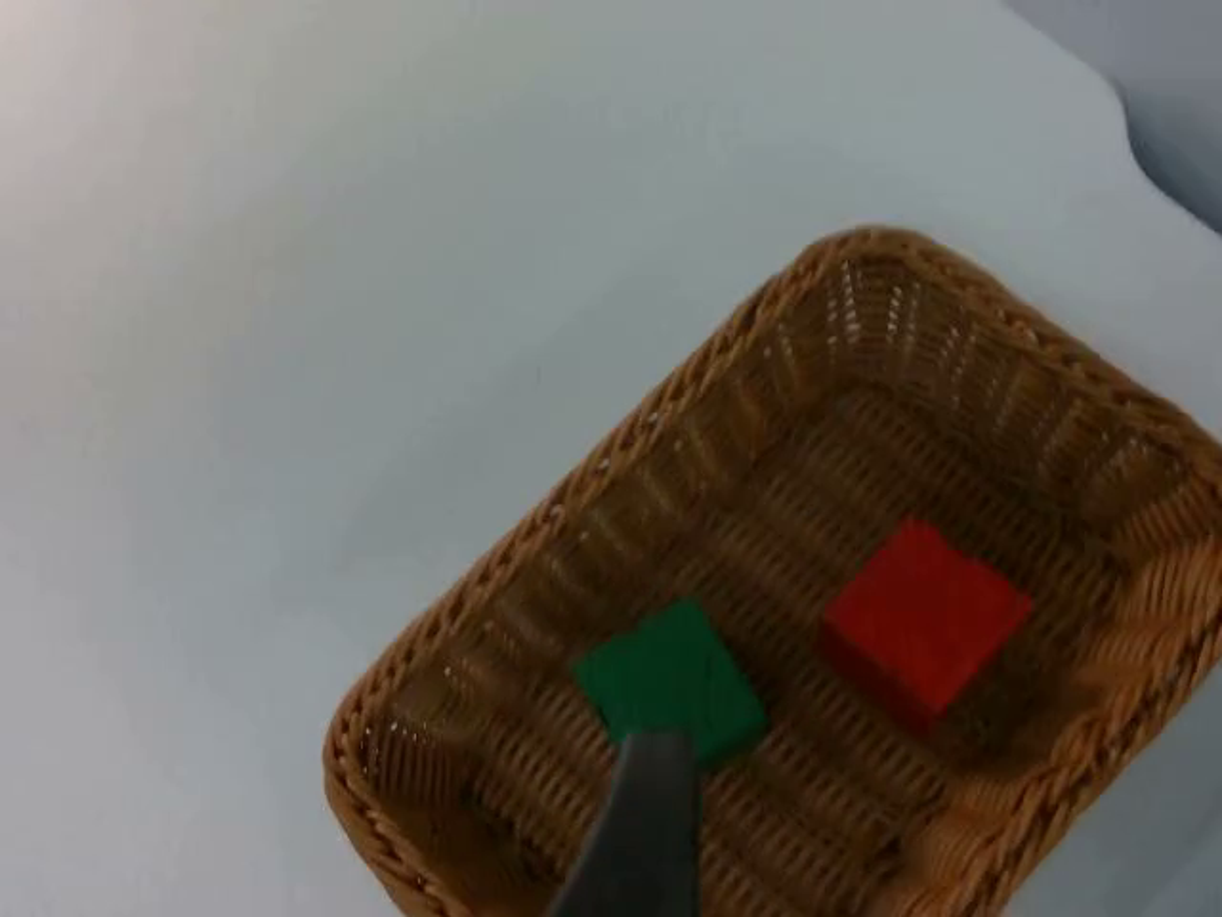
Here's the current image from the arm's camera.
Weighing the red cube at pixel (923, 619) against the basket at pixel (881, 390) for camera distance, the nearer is the red cube.
